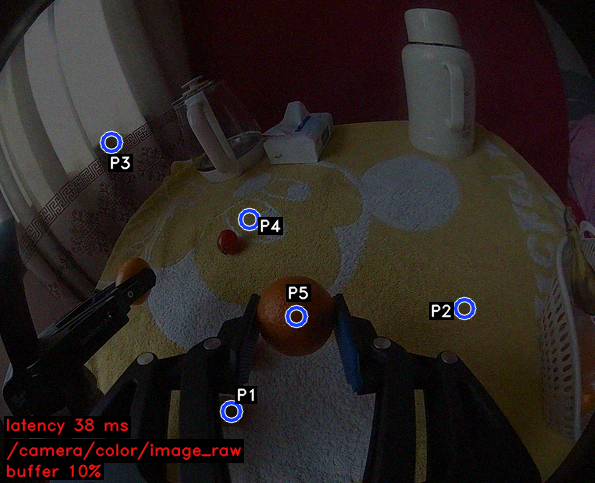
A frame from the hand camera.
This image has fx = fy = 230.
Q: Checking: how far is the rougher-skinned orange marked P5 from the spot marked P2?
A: Best guess: 14.7 centimetres.
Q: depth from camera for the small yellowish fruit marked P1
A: The camera is 12.7 centimetres from the small yellowish fruit marked P1.
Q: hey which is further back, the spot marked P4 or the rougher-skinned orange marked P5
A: The spot marked P4, I'd say.
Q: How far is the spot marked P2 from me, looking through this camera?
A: It's about 14.3 centimetres away.
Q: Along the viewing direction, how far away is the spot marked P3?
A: Estimated at 52.8 centimetres.
